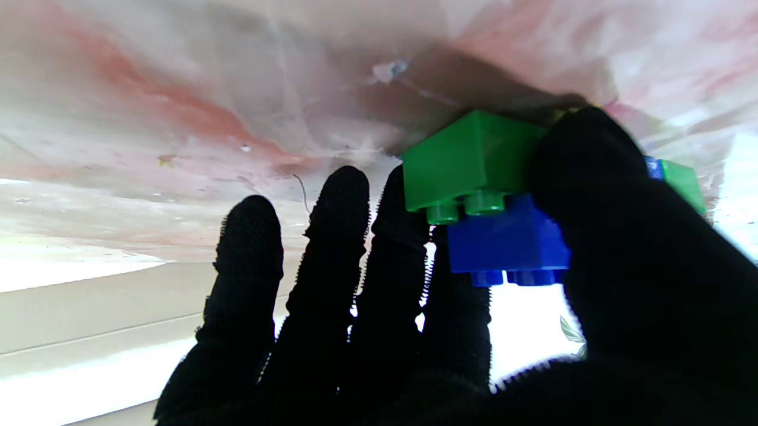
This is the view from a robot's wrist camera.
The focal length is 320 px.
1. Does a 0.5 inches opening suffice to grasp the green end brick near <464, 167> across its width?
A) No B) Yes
A
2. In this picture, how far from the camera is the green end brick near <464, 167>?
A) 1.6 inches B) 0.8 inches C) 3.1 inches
C
